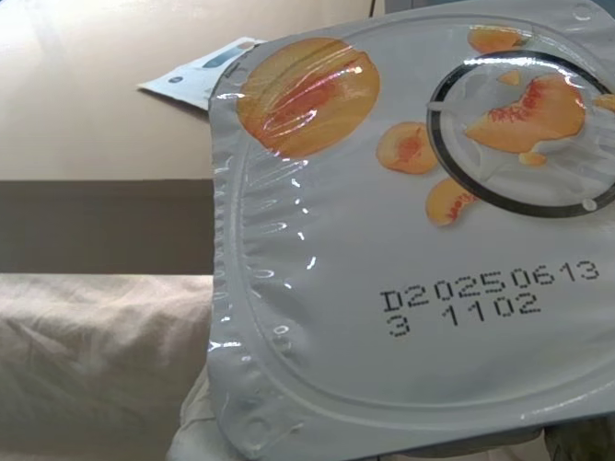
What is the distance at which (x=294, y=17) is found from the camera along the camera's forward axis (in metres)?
0.62

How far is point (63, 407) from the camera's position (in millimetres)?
809

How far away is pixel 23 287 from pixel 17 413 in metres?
0.17

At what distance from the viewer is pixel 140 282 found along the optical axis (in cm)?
79.0

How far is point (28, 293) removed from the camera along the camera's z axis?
814 millimetres

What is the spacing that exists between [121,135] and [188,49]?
152mm

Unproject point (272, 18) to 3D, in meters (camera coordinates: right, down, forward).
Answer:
(-0.035, -0.218, 0.623)

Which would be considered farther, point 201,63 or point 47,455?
point 47,455

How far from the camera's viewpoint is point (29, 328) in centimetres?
79.0

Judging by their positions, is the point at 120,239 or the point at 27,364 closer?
the point at 120,239

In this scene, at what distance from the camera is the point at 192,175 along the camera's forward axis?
42.4cm

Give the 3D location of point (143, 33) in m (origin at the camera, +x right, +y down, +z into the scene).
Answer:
(-0.164, -0.200, 0.629)

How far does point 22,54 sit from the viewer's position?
61.4cm

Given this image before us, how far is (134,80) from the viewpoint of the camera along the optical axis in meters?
0.55

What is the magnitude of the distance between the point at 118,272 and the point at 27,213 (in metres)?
0.08

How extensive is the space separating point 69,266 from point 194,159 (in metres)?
0.14

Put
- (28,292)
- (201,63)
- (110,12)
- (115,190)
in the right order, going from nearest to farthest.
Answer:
1. (115,190)
2. (201,63)
3. (110,12)
4. (28,292)
